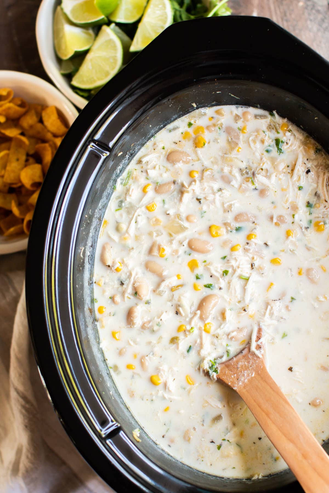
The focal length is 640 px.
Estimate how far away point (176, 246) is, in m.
0.430
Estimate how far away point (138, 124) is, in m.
0.418
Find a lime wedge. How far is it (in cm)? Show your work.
Position in the image: (100, 61)
Edge pixels: (83, 88), (116, 34)
Apparent size = √((116 − 83)² + (88 − 34)²) = 63 px
Physical size ≈ 4.9 cm
Distance = focal length × physical size / apparent size = 640 × 4.9 / 63 = 49.8 cm
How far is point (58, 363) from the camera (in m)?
0.396
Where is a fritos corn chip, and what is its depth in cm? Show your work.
Position in the image: (16, 159)
Edge pixels: (10, 183), (22, 135)
Apparent size = √((22 − 10)² + (183 − 135)²) = 49 px
Physical size ≈ 3.9 cm
Distance = focal length × physical size / apparent size = 640 × 3.9 / 49 = 50.9 cm
